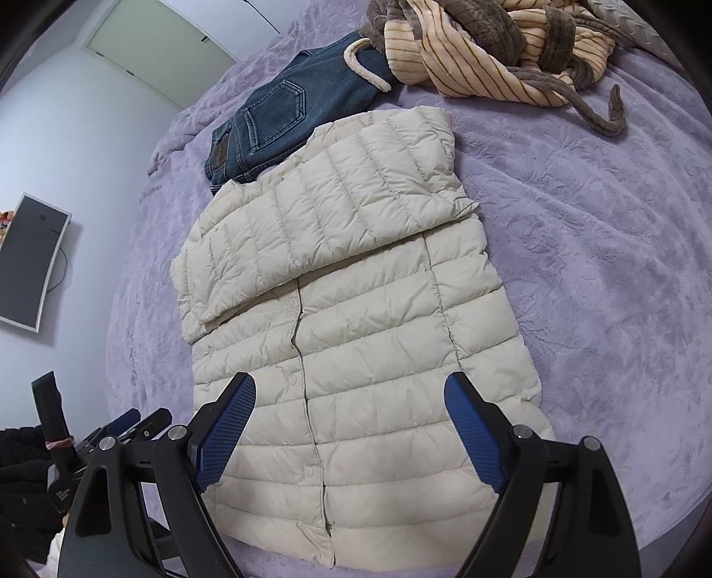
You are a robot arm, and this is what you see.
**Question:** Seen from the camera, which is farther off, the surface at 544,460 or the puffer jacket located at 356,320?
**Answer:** The puffer jacket located at 356,320, I'd say.

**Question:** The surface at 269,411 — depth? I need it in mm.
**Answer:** It's roughly 246mm from the lens.

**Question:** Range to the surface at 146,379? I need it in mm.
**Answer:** 444mm from the camera.

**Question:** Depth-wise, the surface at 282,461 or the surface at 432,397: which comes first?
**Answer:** The nearer one is the surface at 432,397.

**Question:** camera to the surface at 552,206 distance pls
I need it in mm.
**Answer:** The depth is 197mm.

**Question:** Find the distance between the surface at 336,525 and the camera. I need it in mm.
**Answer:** The camera is 179mm from the surface at 336,525.

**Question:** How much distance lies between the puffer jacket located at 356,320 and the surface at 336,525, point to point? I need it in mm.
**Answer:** About 189mm, straight-line.

